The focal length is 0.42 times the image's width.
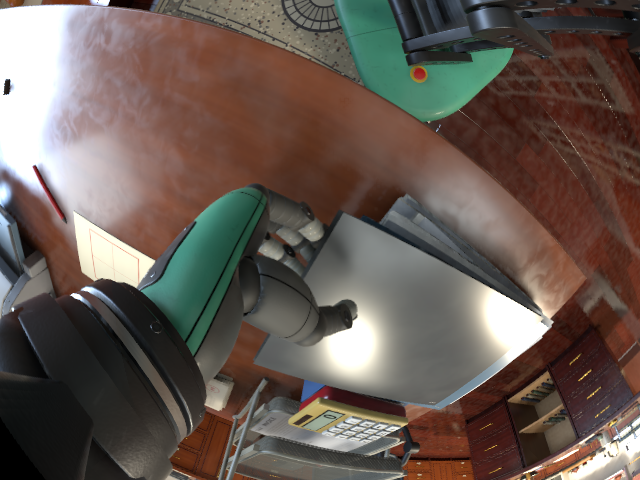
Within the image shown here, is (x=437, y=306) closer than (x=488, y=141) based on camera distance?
Yes

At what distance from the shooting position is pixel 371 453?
461 mm

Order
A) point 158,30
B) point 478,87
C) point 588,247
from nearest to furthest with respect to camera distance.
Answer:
point 158,30
point 478,87
point 588,247

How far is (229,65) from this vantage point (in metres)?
0.203

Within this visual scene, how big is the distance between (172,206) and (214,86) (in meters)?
0.147

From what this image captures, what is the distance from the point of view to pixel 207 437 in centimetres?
193.1

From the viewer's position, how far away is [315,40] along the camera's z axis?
0.745 metres

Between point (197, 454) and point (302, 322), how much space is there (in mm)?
2785

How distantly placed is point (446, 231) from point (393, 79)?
0.528 meters

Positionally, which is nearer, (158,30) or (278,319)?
(278,319)

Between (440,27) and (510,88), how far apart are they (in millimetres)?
562

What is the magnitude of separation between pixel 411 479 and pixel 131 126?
13.229ft

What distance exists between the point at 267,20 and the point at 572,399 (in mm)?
2892

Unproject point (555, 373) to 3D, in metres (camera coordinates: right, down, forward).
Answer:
(1.902, 1.078, 1.364)

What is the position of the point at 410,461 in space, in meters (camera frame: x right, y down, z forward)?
(1.191, 2.916, 2.524)

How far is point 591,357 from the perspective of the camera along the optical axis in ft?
3.655

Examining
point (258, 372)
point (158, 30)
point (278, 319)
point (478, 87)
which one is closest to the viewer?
point (278, 319)

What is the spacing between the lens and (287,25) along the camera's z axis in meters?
0.721

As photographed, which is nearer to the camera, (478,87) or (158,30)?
(158,30)

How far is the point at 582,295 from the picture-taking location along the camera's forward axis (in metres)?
1.149

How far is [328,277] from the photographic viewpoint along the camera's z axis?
0.204m

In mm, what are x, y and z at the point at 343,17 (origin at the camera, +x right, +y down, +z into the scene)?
(59, -563, 510)

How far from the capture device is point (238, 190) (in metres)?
0.128
